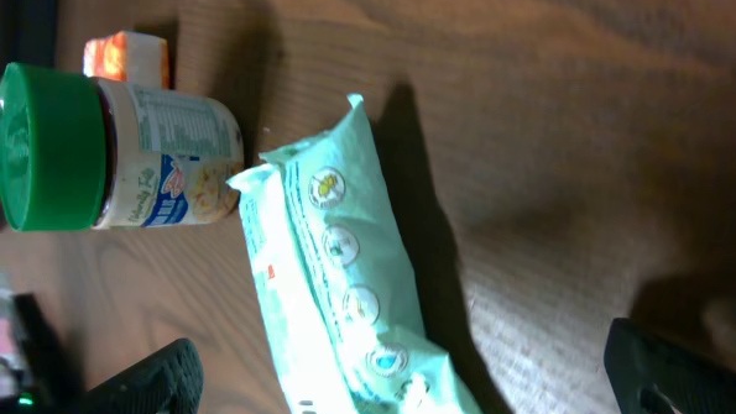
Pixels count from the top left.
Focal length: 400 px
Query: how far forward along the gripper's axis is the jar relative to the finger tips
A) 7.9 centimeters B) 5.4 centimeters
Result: A)
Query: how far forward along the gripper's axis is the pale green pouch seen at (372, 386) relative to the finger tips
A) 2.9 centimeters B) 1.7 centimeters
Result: B)
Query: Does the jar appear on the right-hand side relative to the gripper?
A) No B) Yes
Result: A)
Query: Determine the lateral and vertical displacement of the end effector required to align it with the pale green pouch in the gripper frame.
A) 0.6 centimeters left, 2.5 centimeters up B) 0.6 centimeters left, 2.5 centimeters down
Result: B)
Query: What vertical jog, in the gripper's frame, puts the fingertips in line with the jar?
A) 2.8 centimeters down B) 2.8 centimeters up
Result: B)
